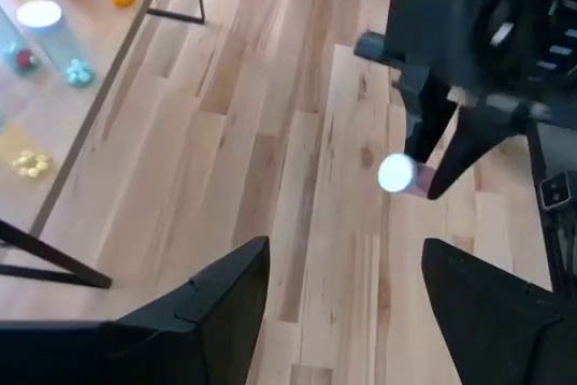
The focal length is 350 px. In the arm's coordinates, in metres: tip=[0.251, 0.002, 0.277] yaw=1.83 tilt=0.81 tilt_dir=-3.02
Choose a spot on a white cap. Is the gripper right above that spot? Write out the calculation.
White cap: at (399, 166)
Where the gripper would land: (292, 332)
Error right in the picture ≈ 0.062 m
Error up in the picture ≈ 0.100 m
Picture right, in the arm's axes = (cos(yaw), sin(yaw)) = (cos(1.83), sin(1.83)) = (-0.256, 0.967)
Picture up, in the arm's axes = (-sin(yaw), cos(yaw)) = (-0.967, -0.256)
Move = error right × picture right + error up × picture up = 0.062 × (-0.256, 0.967) + 0.100 × (-0.967, -0.256) = (-0.113, 0.034) m
Goal = tip + move = (0.251, 0.002) + (-0.113, 0.034) = (0.138, 0.036) m
Distance to move = √((-0.113)² + 0.034²) = 0.118 m
Lined up (within 0.02 m)? 0.118 ≥ 0.02, so no
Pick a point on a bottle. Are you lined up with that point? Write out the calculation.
Bottle: at (35, 18)
Where the gripper would land: (292, 332)
Error right in the picture ≈ -0.195 m
Error up in the picture ≈ 0.181 m
Picture right, in the arm's axes = (cos(yaw), sin(yaw)) = (cos(1.83), sin(1.83)) = (-0.256, 0.967)
Picture up, in the arm's axes = (-sin(yaw), cos(yaw)) = (-0.967, -0.256)
Move = error right × picture right + error up × picture up = -0.195 × (-0.256, 0.967) + 0.181 × (-0.967, -0.256) = (-0.125, -0.235) m
Goal = tip + move = (0.251, 0.002) + (-0.125, -0.235) = (0.126, -0.233) m
Distance to move = √((-0.125)² + (-0.235)²) = 0.266 m
Lined up (within 0.02 m)? 0.266 ≥ 0.02, so no
